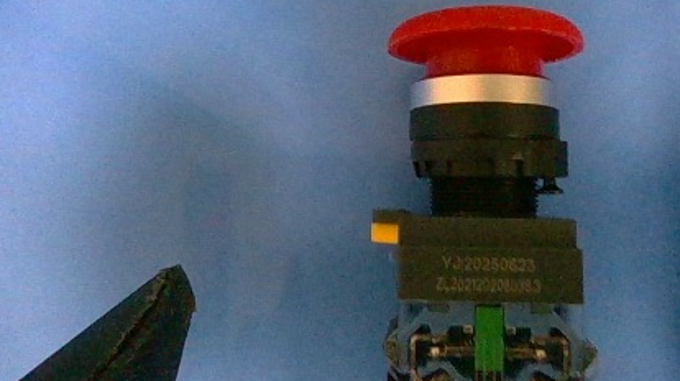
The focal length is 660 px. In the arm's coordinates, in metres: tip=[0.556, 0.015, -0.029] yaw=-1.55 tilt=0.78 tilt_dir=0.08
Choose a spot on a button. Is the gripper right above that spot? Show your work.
Button: at (488, 227)
Spot straight below the gripper: (441, 277)
Error right in the image: about 0.007 m
Error up in the image: about 0.008 m
Image right, in the arm's axes = (cos(yaw), sin(yaw)) = (cos(-1.55), sin(-1.55)) = (0.021, -1.000)
Image up, in the arm's axes = (-sin(yaw), cos(yaw)) = (1.000, 0.021)
Move = error right * image right + error up * image up = 0.007 * (0.021, -1.000) + 0.008 * (1.000, 0.021) = (0.008, -0.007) m
Target = tip + move = (0.556, 0.015) + (0.008, -0.007) = (0.564, 0.008) m
Length of the move = sqrt(0.008^2 + (-0.007)^2) = 0.011 m
Lined up (within 0.02 m)? 0.011 < 0.02, so yes
